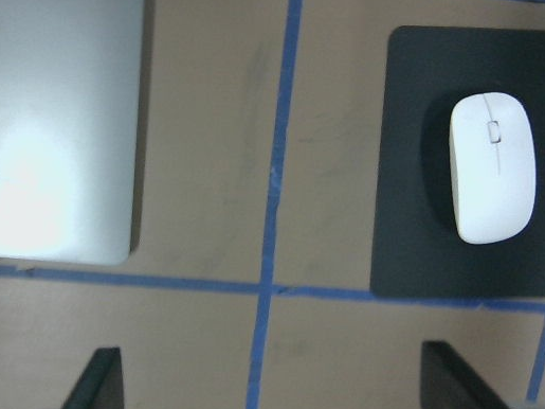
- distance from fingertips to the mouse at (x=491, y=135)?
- From the end effector fingertips to the mouse at (x=491, y=135) it is 10.7 in.
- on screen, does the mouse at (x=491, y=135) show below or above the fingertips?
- In the image, the mouse at (x=491, y=135) is above the fingertips.
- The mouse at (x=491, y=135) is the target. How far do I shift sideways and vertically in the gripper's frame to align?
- The sideways and vertical offset from the gripper's axis to the mouse at (x=491, y=135) is 6.8 in right and 2.8 in up.
